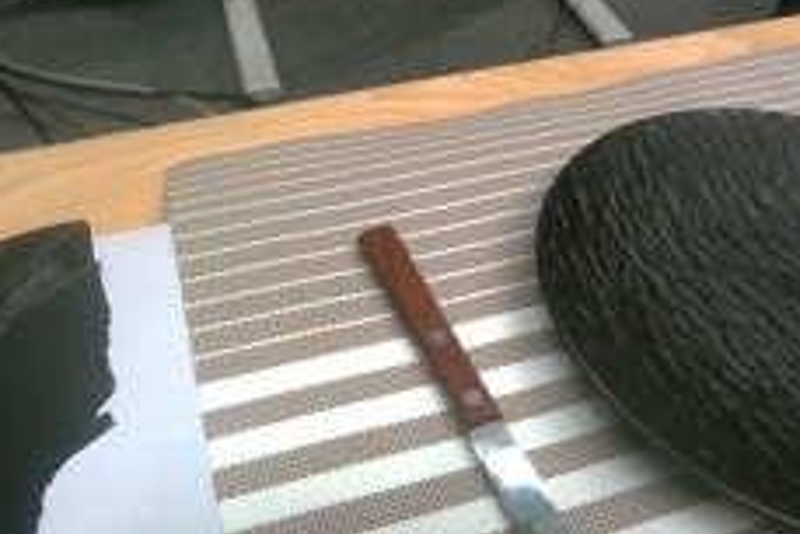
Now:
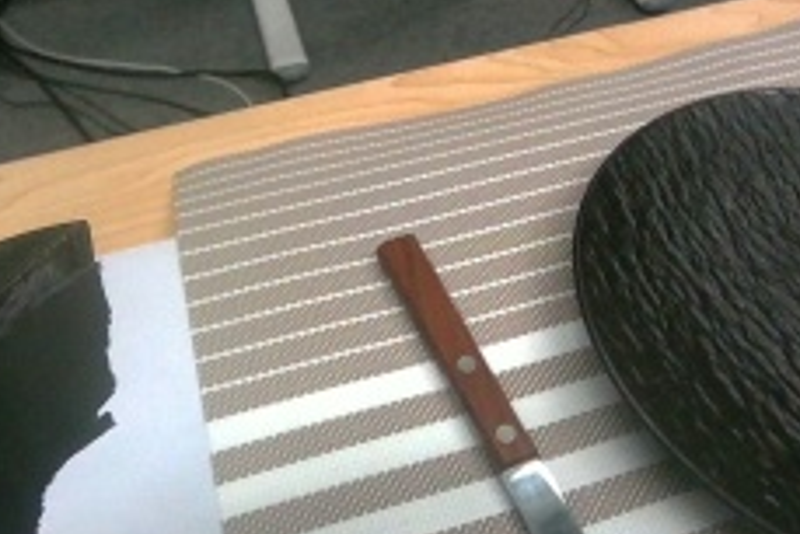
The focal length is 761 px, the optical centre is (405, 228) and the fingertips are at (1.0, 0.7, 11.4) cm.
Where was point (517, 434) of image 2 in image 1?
[483, 399]
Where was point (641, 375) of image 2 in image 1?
[594, 348]
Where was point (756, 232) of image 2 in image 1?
[699, 232]
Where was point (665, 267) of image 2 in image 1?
[618, 259]
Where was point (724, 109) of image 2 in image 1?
[674, 126]
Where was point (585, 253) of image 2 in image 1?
[547, 243]
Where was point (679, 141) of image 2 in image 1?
[633, 151]
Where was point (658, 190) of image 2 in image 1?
[613, 193]
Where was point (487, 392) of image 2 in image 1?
[457, 362]
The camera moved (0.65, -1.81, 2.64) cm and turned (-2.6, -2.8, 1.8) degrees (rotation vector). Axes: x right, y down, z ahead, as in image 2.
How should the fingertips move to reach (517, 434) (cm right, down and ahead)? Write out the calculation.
Match in image 1: (483, 399)
Lens distortion: small
With the camera's turn undone = (483, 399) rotated by (2.6, 2.8, -1.8) degrees = (525, 361)
Shift in y = 361 - 434 = -73 px
Pixels from centre = 361 - 228 = 133 px
Depth = (focal length * move down - pixels from centre * move ahead) / shift = (761 * (-1.81) - 133 * 2.64) / (-73) = (-1377.41 - 351.12) / (-73) = -1728.53 / (-73) = 23.7 cm
Right of the camera = (x - centre x) * depth / focal length = (517 - 405) * 23.7 / 761 = 3.5 cm
Down from the camera = (y - centre y) * depth / focal length = (434 - 228) * 23.7 / 761 = 6.4 cm
Offset = (right, down, depth) - fingertips = (3.5, 6.4, 23.7) - (1.0, 0.7, 11.4) = (2.5, 5.7, 12.3) cm
If I closed now, would that point be between the fingertips? no
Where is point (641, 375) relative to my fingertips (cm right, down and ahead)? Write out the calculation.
Match in image 1: (594, 348)
Lens distortion: small
With the camera's turn undone = (594, 348) rotated by (2.6, 2.8, -1.8) degrees = (636, 308)
Shift in y = 308 - 375 = -67 px
Pixels from centre = 308 - 228 = 80 px
Depth = (focal length * move down - pixels from centre * move ahead) / shift = (761 * (-1.81) - 80 * 2.64) / (-67) = (-1377.41 - 211.2) / (-67) = -1588.61 / (-67) = 23.7 cm
Right of the camera = (x - centre x) * depth / focal length = (641 - 405) * 23.7 / 761 = 7.3 cm
Down from the camera = (y - centre y) * depth / focal length = (375 - 228) * 23.7 / 761 = 4.6 cm
Offset = (right, down, depth) - fingertips = (7.3, 4.6, 23.7) - (1.0, 0.7, 11.4) = (6.3, 3.9, 12.3) cm
If I closed now, would that point be between the fingertips? no
